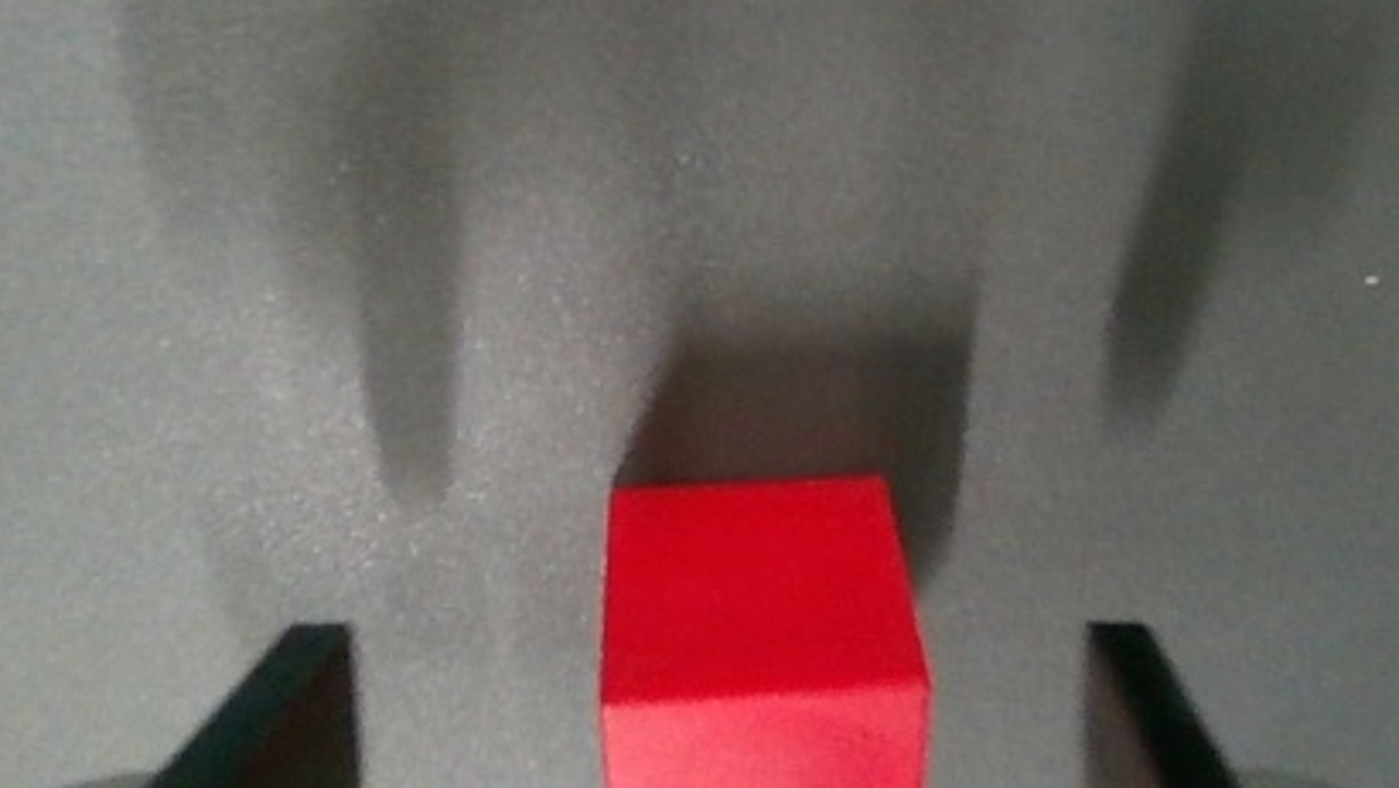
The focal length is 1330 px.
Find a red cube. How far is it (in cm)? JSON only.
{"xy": [766, 677], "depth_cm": 13.6}
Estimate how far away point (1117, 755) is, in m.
0.134
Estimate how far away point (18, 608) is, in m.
0.161
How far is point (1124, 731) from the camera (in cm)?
13.0
